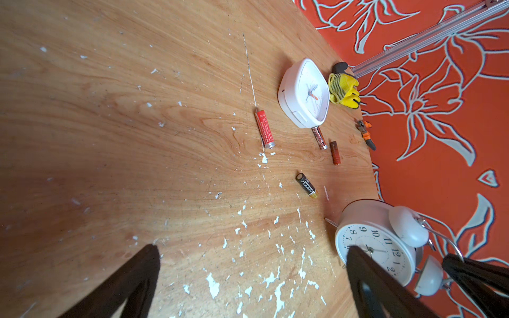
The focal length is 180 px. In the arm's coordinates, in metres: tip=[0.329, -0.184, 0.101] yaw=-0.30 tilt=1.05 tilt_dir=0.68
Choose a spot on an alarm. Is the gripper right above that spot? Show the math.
Alarm: at (303, 93)
Spot straight below the gripper: (188, 242)
Error right in the picture ≈ 0.144 m
Error up in the picture ≈ 0.195 m
Picture right, in the arm's axes = (cos(yaw), sin(yaw)) = (cos(-0.30), sin(-0.30)) = (0.955, -0.296)
Picture up, in the arm's axes = (-sin(yaw), cos(yaw)) = (0.296, 0.955)
Move = error right · picture right + error up · picture up = 0.144 · (0.955, -0.296) + 0.195 · (0.296, 0.955) = (0.195, 0.144) m
Target = tip + move = (0.329, -0.184) + (0.195, 0.144) = (0.524, -0.040) m
Distance to move = √(0.195² + 0.144²) = 0.242 m
Lined up (within 0.02 m)? 0.242 ≥ 0.02, so no
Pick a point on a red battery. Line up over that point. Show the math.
Red battery: at (269, 144)
Spot straight below the gripper: (188, 242)
Error right in the picture ≈ 0.091 m
Error up in the picture ≈ 0.107 m
Picture right, in the arm's axes = (cos(yaw), sin(yaw)) = (cos(-0.30), sin(-0.30)) = (0.955, -0.296)
Picture up, in the arm's axes = (-sin(yaw), cos(yaw)) = (0.296, 0.955)
Move = error right · picture right + error up · picture up = 0.091 · (0.955, -0.296) + 0.107 · (0.296, 0.955) = (0.119, 0.075) m
Target = tip + move = (0.329, -0.184) + (0.119, 0.075) = (0.448, -0.109) m
Distance to move = √(0.119² + 0.075²) = 0.141 m
Lined up before moving (within 0.02 m)? 0.141 ≥ 0.02, so no
